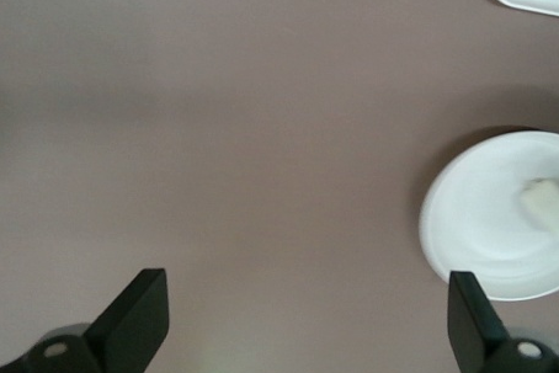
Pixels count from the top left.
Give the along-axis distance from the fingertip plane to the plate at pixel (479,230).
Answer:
Approximately 34.6 cm
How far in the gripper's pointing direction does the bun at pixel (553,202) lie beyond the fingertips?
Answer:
Approximately 33.3 cm
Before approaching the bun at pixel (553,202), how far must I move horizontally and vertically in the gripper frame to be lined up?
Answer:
Right by 23.7 cm and down by 5.6 cm
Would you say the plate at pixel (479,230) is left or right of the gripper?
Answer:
Right
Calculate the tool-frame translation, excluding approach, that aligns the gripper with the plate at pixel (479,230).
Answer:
Right by 16.4 cm and down by 9.0 cm
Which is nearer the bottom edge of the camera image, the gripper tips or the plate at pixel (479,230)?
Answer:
The gripper tips
